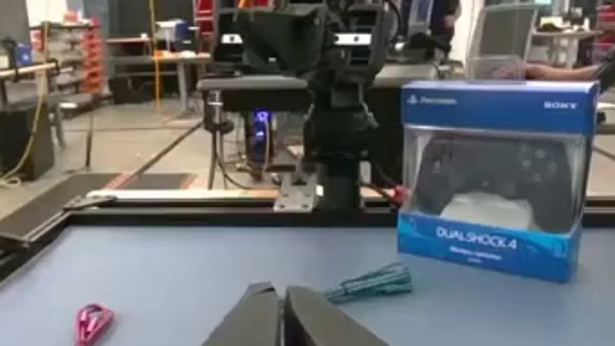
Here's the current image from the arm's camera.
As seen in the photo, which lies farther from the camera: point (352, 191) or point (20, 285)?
point (352, 191)
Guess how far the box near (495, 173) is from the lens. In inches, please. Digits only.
21.7
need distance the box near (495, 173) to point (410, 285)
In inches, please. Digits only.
5.1
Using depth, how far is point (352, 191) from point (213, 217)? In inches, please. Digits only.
6.5
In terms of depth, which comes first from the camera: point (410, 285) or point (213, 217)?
point (410, 285)
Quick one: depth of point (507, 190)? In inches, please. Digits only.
21.6
